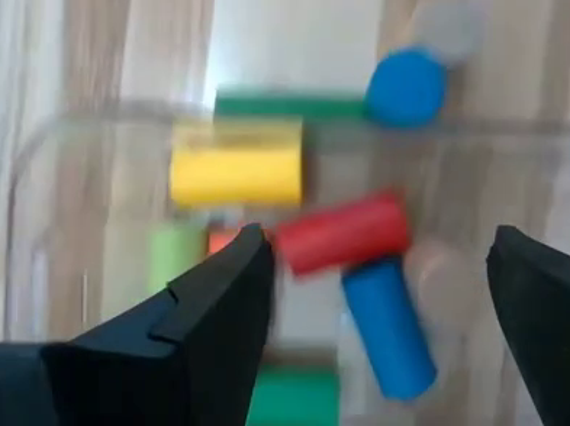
To point the jaws dead-on at the blue cylinder at column 387, row 329, how much should they move horizontally and vertically in the gripper's own frame, in m?
right by 0.014 m and down by 0.089 m
Forward gap along the approach axis between gripper tips and the yellow cylinder at column 235, row 173, in m?
0.106 m
Distance between end-effector fingertips and the red cylinder at column 341, row 234, in m?
0.112 m
Which direction, left or right, aligns the end effector with the yellow cylinder at column 235, row 173?
left
From where this photo was taken, how far away is the blue cylinder at column 387, row 329, in m?
0.219 m
